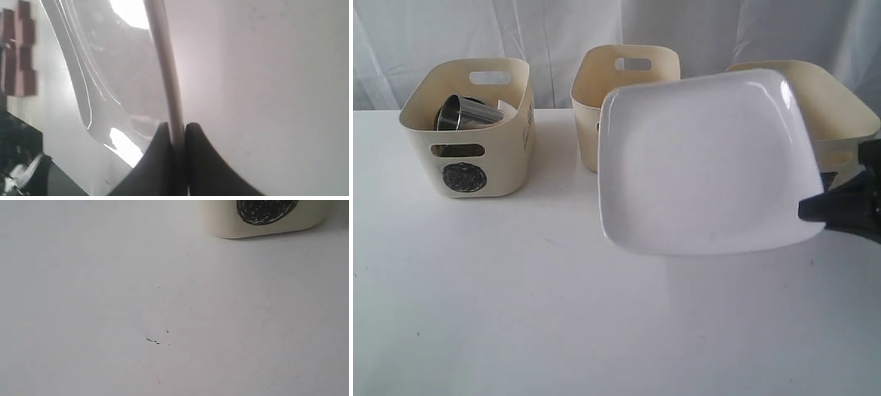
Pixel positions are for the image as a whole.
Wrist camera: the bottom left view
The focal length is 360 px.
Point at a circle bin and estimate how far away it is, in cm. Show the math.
Pixel: (263, 208)
Opposite edges: (201, 212), (327, 212)
Size in pixels = 327 - 201 = 126 px
Actual size ≈ 12.3 cm
Depth = focal length * actual size / size in pixels = 360 * 12.3 / 126 = 35.1 cm
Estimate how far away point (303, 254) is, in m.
0.37
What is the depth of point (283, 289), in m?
0.34
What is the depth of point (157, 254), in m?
0.39
